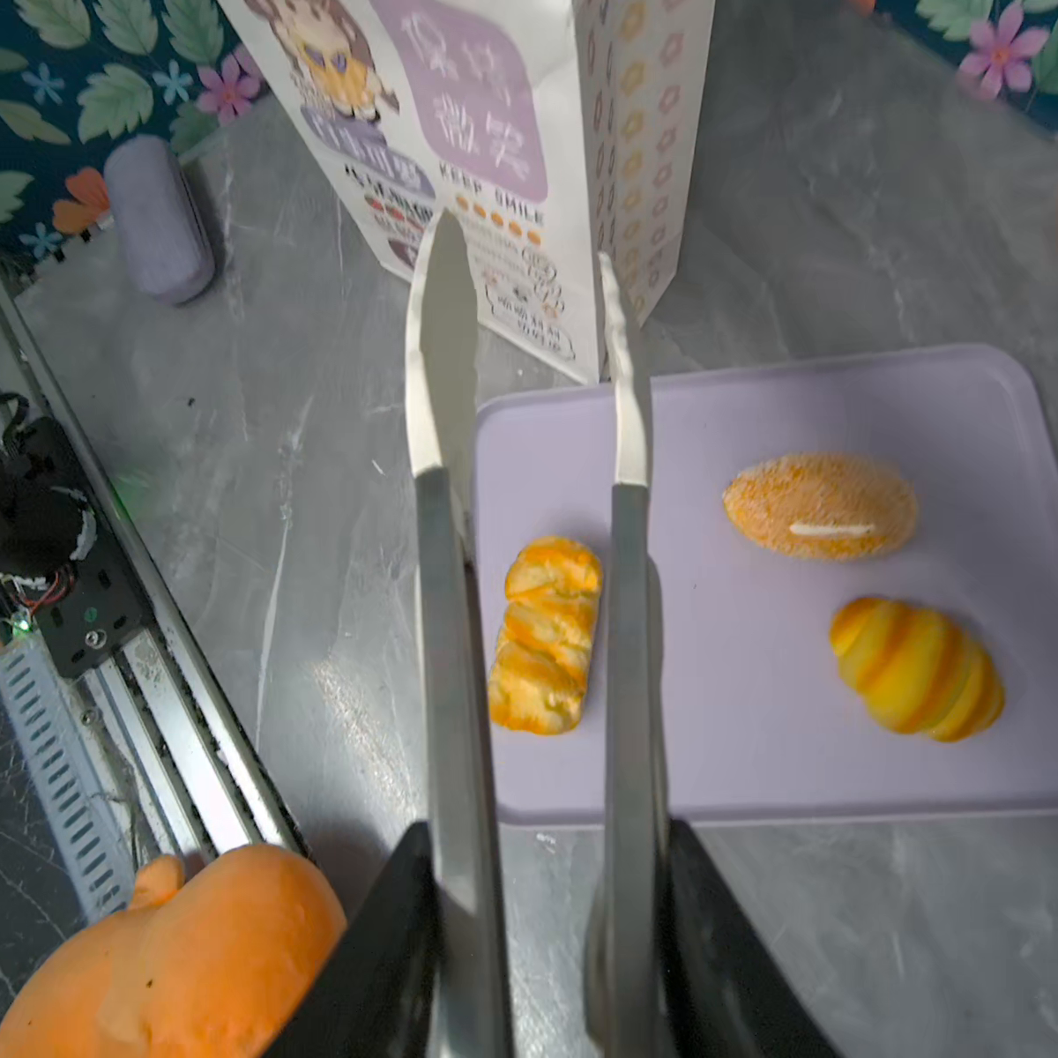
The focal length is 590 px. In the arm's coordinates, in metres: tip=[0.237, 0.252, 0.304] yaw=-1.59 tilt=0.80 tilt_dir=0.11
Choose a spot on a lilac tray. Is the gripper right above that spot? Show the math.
Lilac tray: at (778, 751)
Going straight down, the gripper lands at: (539, 848)
Error right in the picture ≈ 0.105 m
Error up in the picture ≈ 0.001 m
Picture right, in the arm's axes = (cos(yaw), sin(yaw)) = (cos(-1.59), sin(-1.59)) = (-0.019, -1.000)
Picture up, in the arm's axes = (-sin(yaw), cos(yaw)) = (1.000, -0.019)
Move = error right · picture right + error up · picture up = 0.105 · (-0.019, -1.000) + 0.001 · (1.000, -0.019) = (-0.001, -0.105) m
Goal = tip + move = (0.237, 0.252) + (-0.001, -0.105) = (0.236, 0.147) m
Distance to move = √((-0.001)² + (-0.105)²) = 0.105 m
Lined up (within 0.02 m)? 0.105 ≥ 0.02, so no
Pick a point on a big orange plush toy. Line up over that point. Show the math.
Big orange plush toy: at (184, 979)
Going straight down, the gripper lands at: (539, 848)
Error right in the picture ≈ -0.195 m
Error up in the picture ≈ -0.088 m
Picture right, in the arm's axes = (cos(yaw), sin(yaw)) = (cos(-1.59), sin(-1.59)) = (-0.019, -1.000)
Picture up, in the arm's axes = (-sin(yaw), cos(yaw)) = (1.000, -0.019)
Move = error right · picture right + error up · picture up = -0.195 · (-0.019, -1.000) + (-0.088) · (1.000, -0.019) = (-0.084, 0.197) m
Goal = tip + move = (0.237, 0.252) + (-0.084, 0.197) = (0.153, 0.449) m
Distance to move = √((-0.084)² + 0.197²) = 0.214 m
Lined up to begin with (within 0.02 m)? 0.214 ≥ 0.02, so no
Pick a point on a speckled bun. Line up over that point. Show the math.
Speckled bun: at (814, 504)
Going straight down, the gripper lands at: (539, 848)
Error right in the picture ≈ 0.128 m
Error up in the picture ≈ 0.128 m
Picture right, in the arm's axes = (cos(yaw), sin(yaw)) = (cos(-1.59), sin(-1.59)) = (-0.019, -1.000)
Picture up, in the arm's axes = (-sin(yaw), cos(yaw)) = (1.000, -0.019)
Move = error right · picture right + error up · picture up = 0.128 · (-0.019, -1.000) + 0.128 · (1.000, -0.019) = (0.126, -0.130) m
Goal = tip + move = (0.237, 0.252) + (0.126, -0.130) = (0.363, 0.122) m
Distance to move = √(0.126² + (-0.130)²) = 0.181 m
Lined up to begin with (within 0.02 m)? 0.181 ≥ 0.02, so no
